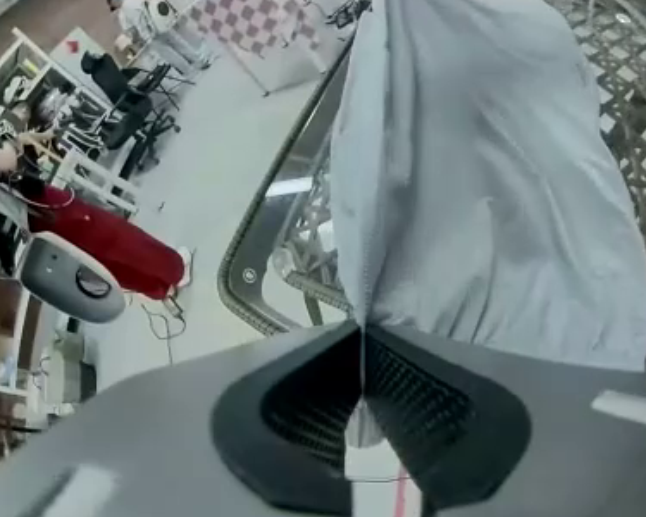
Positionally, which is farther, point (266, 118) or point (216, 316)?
point (266, 118)

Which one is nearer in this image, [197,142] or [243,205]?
[243,205]

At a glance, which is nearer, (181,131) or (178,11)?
(181,131)

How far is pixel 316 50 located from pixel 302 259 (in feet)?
5.174

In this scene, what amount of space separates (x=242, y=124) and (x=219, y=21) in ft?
2.505

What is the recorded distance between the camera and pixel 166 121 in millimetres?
2472

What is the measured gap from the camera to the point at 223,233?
1453mm

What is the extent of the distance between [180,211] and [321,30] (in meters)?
1.549

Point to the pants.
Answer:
(490, 155)

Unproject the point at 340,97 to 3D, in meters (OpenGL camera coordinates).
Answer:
(0.019, 0.207, -0.291)

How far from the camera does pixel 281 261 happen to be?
10.43 inches

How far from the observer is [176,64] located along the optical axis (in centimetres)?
280.2

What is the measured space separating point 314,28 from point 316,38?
0.063 meters

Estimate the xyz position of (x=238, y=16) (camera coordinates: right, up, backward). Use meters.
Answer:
(-0.528, 1.304, -1.024)

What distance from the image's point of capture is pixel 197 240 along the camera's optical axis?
5.093 ft

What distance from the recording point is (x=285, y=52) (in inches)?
52.29

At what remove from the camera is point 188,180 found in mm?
1849

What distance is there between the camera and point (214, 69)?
101.18 inches
